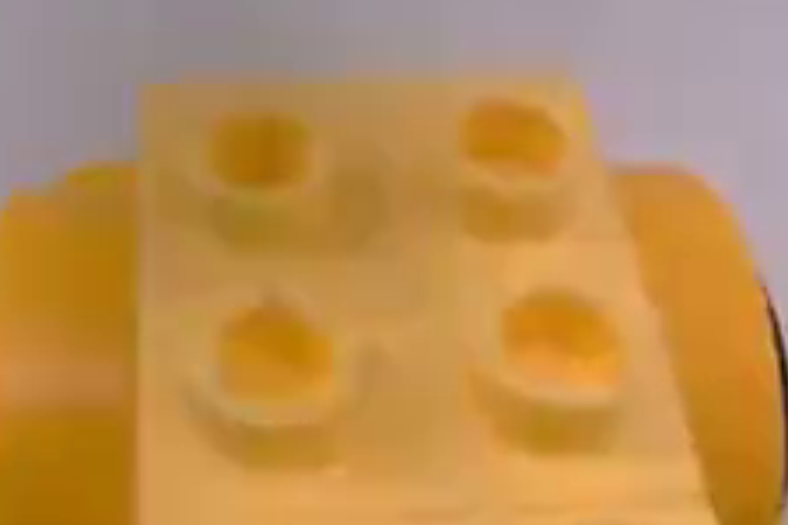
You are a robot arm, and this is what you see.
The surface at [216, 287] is four centimetres above the work surface.
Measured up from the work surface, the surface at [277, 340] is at four centimetres.
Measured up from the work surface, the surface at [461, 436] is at four centimetres.
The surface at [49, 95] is zero centimetres above the work surface.
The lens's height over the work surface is eleven centimetres.
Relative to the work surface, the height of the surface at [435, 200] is four centimetres.
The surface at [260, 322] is four centimetres above the work surface.
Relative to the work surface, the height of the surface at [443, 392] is four centimetres.
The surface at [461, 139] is four centimetres above the work surface.
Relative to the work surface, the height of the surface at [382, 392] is four centimetres.
